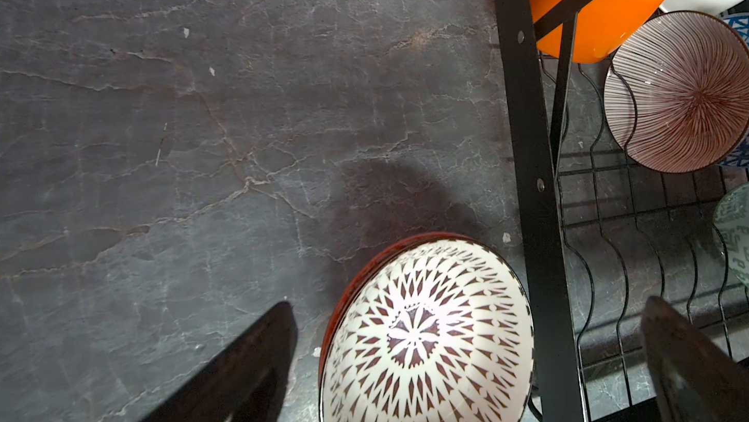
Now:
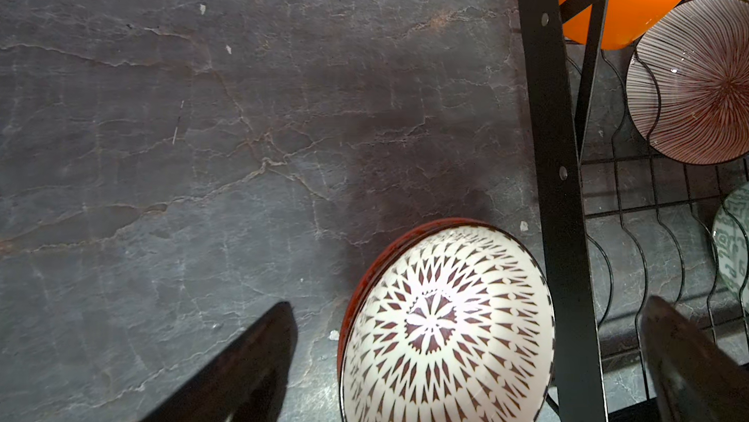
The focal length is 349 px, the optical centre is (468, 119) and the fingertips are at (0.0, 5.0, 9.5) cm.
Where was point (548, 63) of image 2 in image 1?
[524, 78]
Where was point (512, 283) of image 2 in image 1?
[493, 294]
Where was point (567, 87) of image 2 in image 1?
[542, 101]
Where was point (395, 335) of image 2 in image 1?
[378, 350]
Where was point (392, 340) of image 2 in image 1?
[375, 355]
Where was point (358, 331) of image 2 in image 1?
[339, 347]
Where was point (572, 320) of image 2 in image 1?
[553, 329]
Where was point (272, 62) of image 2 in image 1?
[255, 82]
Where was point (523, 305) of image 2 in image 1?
[503, 316]
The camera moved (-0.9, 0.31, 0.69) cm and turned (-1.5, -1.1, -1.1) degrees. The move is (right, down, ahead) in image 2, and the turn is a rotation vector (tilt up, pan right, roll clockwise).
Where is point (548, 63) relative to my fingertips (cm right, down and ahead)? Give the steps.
Match in image 1: (524, 78)
Lens distortion: small
With the camera's turn undone = (524, 78) rotated by (1.5, 1.1, 1.1) degrees = (532, 70)
Shift in x = 532 - 548 = -16 px
Pixels from centre = 532 - 468 = 64 px
Depth = (focal length * move right - pixels from centre * move ahead) / shift = (349 * (-0.9) - 64 * 0.69) / (-16) = (-314.1 - 44.16) / (-16) = -358.26 / (-16) = 22.4 cm
Right of the camera ≈ 5.1 cm
Down from the camera ≈ -3.4 cm
Offset = (right, down, depth) - fingertips = (5.1, -3.4, 22.4) - (0.0, 5.0, 9.5) = (5.1, -8.4, 12.9) cm
Is that point where the fingertips would close? no
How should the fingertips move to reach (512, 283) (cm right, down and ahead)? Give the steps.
Match in image 1: (493, 294)
Lens distortion: small
With the camera's turn undone = (493, 294) rotated by (1.5, 1.1, 1.1) degrees = (496, 283)
Shift in x = 496 - 512 = -16 px
Pixels from centre = 496 - 468 = 28 px
Depth = (focal length * move right - pixels from centre * move ahead) / shift = (349 * (-0.9) - 28 * 0.69) / (-16) = (-314.1 - 19.32) / (-16) = -333.42 / (-16) = 20.8 cm
Right of the camera ≈ 2.6 cm
Down from the camera ≈ 9.1 cm
Offset = (right, down, depth) - fingertips = (2.6, 9.1, 20.8) - (0.0, 5.0, 9.5) = (2.6, 4.1, 11.3) cm
Is that point where the fingertips would close? no
